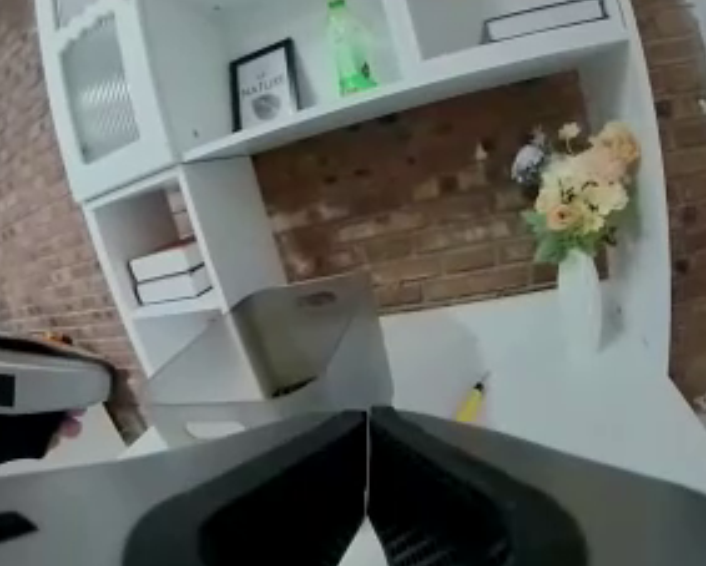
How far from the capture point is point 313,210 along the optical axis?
0.88m

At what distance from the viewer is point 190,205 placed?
0.60 meters

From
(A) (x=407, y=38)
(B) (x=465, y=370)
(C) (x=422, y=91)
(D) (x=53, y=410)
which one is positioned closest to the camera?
(D) (x=53, y=410)

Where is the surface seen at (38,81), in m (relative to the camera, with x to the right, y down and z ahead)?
(-1.114, -0.665, 0.990)

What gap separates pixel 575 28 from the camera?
1.198 ft

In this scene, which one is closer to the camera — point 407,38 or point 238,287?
point 407,38

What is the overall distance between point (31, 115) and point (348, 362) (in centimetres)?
146.8

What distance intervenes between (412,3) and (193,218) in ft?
1.86

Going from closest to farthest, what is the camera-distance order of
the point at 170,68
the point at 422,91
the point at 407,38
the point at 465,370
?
the point at 407,38
the point at 422,91
the point at 170,68
the point at 465,370

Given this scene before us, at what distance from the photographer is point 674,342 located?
2.479 feet

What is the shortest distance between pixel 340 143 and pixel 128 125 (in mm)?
436

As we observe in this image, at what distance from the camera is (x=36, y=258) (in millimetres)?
1287

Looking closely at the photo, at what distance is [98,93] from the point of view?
57.6 cm

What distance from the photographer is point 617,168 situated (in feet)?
1.45

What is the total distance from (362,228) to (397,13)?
50.0cm

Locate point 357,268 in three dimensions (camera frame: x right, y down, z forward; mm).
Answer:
(12, -35, 903)

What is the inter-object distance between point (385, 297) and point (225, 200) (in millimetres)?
435

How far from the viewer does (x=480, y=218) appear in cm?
78.1

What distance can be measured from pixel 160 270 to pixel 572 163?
765 millimetres

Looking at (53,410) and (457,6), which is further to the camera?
(457,6)

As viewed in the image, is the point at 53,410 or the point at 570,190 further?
the point at 570,190

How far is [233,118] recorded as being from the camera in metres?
0.73

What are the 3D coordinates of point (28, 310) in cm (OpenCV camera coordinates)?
(-145.8, 16.5, 143.2)
